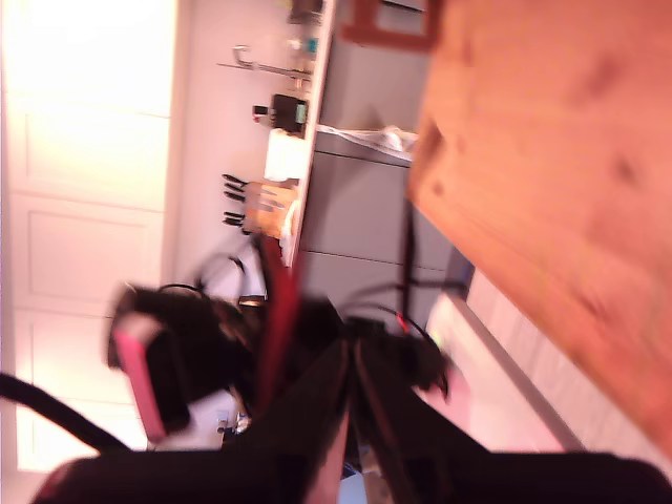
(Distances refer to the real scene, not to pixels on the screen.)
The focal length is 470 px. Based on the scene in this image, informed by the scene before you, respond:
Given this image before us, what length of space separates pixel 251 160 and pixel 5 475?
7.984ft

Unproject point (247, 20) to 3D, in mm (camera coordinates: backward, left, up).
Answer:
(-2380, 478, 1167)

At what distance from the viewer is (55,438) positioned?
110.68 inches

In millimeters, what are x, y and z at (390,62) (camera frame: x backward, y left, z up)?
(-2102, -207, 847)

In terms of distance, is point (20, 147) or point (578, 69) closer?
point (578, 69)

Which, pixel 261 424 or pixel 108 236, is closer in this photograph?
pixel 261 424

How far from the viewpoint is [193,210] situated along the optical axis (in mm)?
2661

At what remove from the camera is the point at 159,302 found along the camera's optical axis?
0.337 m

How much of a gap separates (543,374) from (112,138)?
237.5 cm

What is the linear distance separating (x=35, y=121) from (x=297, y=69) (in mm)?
1280

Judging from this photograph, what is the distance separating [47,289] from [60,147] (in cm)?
75.0

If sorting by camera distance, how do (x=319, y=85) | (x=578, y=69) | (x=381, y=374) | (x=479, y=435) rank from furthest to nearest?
1. (x=319, y=85)
2. (x=479, y=435)
3. (x=578, y=69)
4. (x=381, y=374)

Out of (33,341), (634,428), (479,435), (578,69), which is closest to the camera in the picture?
(634,428)

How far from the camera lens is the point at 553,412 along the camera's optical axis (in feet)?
1.294

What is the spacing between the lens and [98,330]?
2.588m

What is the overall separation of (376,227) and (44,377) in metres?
2.023

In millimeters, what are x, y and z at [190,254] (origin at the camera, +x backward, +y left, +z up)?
(-2738, 879, 0)

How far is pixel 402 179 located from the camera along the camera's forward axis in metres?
2.227

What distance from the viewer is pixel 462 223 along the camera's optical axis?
0.636 metres

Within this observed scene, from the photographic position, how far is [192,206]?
2654mm

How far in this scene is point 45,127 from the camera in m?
2.263

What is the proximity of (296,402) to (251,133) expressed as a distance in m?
2.601

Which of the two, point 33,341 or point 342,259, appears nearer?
point 342,259
